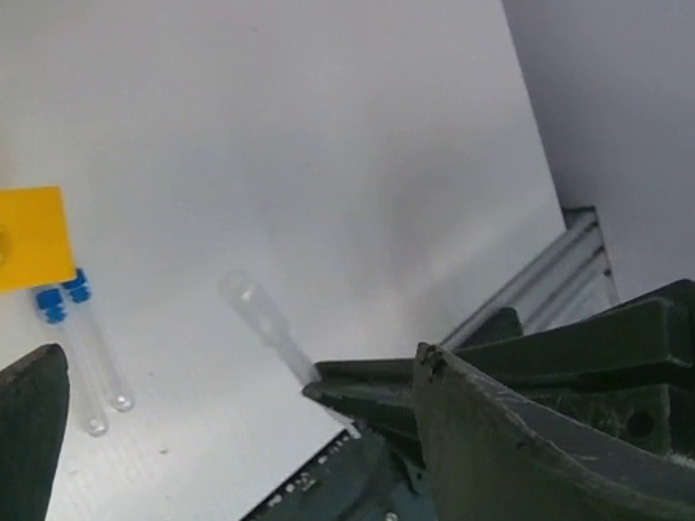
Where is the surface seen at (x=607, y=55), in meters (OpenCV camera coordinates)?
(0.253, -0.203, 0.711)

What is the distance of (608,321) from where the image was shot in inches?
8.67

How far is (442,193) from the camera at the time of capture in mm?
593

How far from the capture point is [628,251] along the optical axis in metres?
0.787

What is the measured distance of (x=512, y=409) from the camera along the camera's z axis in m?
0.105

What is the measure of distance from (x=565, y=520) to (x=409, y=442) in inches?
7.05

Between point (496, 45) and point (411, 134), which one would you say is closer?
point (411, 134)

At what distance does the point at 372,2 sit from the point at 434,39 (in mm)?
80

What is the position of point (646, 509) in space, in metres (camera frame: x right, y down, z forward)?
(0.027, 0.023, 0.066)

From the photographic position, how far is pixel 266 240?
0.446 m

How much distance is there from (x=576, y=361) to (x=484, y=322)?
1.300 feet

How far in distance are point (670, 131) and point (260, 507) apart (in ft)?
1.788

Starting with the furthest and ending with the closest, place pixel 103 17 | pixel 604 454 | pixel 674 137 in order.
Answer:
pixel 674 137, pixel 103 17, pixel 604 454

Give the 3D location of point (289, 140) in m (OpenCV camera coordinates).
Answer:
(-0.042, -0.083, 0.468)

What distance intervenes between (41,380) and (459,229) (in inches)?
20.23

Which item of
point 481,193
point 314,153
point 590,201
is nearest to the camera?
point 314,153

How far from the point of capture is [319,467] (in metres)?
0.464

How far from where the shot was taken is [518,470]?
0.094m

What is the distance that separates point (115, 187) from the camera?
1.207 feet

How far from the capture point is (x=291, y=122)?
47.1cm

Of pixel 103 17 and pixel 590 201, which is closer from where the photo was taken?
pixel 103 17

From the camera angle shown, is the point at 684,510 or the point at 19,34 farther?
the point at 19,34

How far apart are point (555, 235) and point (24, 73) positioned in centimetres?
55.6
